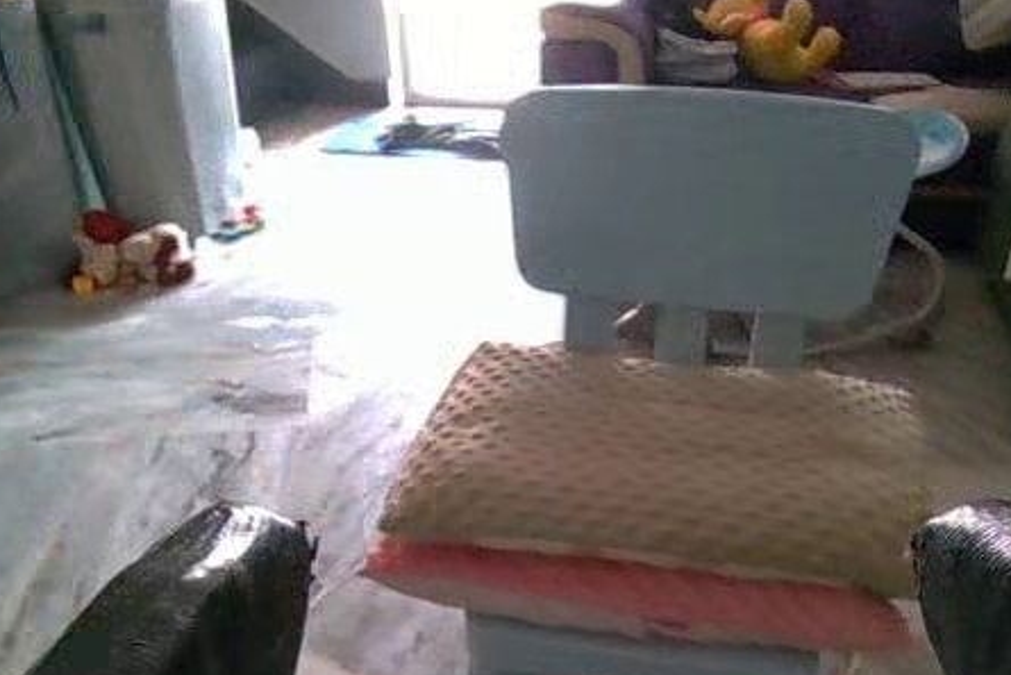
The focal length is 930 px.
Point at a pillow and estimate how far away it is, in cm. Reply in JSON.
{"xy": [659, 460], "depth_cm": 75.8}
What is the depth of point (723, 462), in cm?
75.5
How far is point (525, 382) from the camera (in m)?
0.86
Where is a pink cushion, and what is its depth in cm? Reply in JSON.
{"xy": [646, 594], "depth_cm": 71.8}
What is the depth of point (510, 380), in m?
0.86
